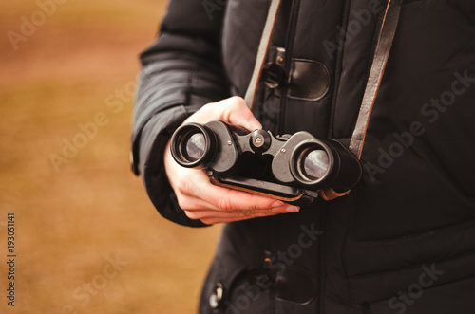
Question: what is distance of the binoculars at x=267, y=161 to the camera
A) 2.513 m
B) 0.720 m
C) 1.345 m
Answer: B

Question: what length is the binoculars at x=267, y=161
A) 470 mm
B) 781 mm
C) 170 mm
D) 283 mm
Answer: C

